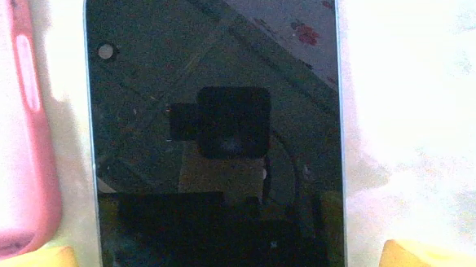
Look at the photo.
1. Keeping the camera still, which direction would the pink case located at (10, 200) have to move to be centred left-to-right in the image? Choose left or right.
a. left
b. right
b. right
2. The phone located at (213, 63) doesn't move. Which direction in the frame, up or down, does the pink case located at (10, 200) have to travel to reach it?
a. up
b. down
a. up
3. Horizontal position check: is the pink case located at (10, 200) right or left of the phone in the image?
a. left
b. right
a. left
